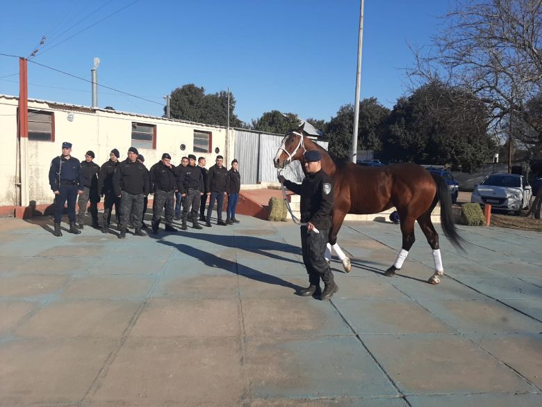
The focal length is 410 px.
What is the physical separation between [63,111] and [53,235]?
560cm

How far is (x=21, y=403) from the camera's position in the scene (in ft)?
9.54

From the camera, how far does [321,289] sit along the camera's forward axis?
550 centimetres

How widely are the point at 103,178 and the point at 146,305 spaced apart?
546cm

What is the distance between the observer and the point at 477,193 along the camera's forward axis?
16.4m

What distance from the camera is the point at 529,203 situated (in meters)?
18.6

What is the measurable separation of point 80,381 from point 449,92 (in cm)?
1315

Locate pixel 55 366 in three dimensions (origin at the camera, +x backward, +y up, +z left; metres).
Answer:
(-3.41, -1.36, 1.79)

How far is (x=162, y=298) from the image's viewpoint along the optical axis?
16.7ft

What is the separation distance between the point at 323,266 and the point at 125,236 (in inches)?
210

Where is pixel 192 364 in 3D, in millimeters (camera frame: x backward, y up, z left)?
(-3506, -1373, 669)

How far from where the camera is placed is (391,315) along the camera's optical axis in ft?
15.6

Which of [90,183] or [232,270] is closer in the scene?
[232,270]

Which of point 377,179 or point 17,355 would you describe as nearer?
point 17,355

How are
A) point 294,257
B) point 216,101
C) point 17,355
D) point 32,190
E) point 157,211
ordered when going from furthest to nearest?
point 216,101 → point 32,190 → point 157,211 → point 294,257 → point 17,355

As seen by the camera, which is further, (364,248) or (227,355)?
(364,248)

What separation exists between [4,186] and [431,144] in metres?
32.6

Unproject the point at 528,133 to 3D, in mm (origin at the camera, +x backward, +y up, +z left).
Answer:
(-14031, 2402, -8813)

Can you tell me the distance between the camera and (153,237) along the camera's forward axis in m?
8.82

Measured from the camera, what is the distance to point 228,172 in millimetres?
10688

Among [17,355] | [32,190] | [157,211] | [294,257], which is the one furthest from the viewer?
[32,190]

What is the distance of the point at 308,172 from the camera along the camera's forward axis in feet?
16.5

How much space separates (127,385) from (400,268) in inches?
184
